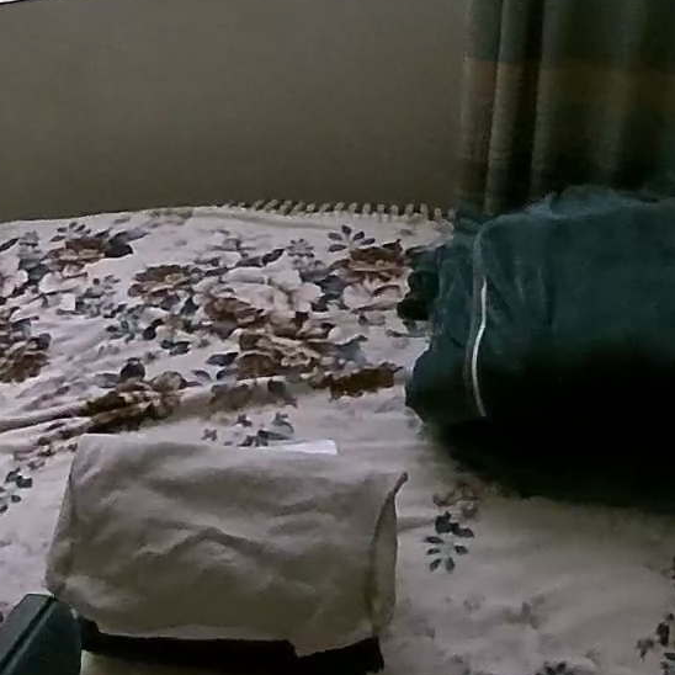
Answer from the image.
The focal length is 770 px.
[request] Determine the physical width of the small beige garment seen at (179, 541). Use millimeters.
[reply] I'd say 185 mm.
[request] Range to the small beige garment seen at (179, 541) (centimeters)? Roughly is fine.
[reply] About 68 cm from the camera.
